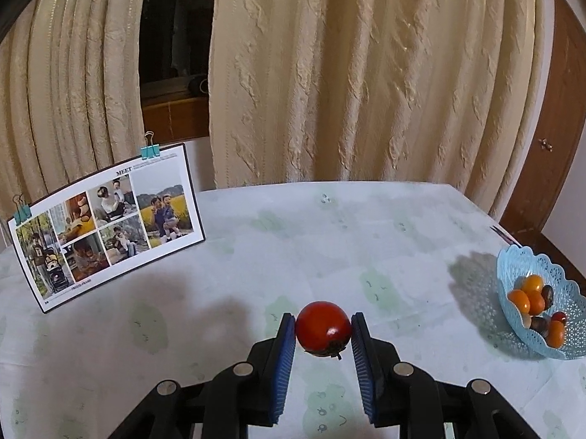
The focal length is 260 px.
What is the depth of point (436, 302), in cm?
30.1
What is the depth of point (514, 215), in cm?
143.3
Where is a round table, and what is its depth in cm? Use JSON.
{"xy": [284, 251], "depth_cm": 34.7}
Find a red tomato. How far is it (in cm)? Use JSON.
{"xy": [324, 328], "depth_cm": 11.3}
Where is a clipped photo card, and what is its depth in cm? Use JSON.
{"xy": [104, 225], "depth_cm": 24.0}
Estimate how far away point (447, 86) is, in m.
0.621
